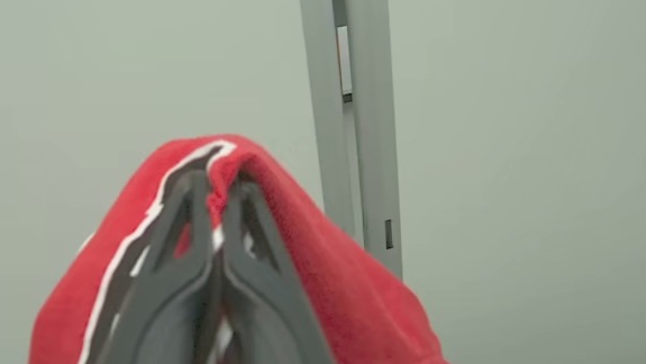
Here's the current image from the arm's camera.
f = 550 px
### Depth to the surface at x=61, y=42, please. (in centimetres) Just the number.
42.1

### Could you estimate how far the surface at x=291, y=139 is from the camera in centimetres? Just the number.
52.6

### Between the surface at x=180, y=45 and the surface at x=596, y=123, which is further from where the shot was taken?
surface at x=596, y=123

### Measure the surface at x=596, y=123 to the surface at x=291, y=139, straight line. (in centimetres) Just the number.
33.2

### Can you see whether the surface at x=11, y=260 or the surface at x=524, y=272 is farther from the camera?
surface at x=524, y=272

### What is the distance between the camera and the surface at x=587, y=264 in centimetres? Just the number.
70.6

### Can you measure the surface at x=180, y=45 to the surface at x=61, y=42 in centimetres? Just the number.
10.2

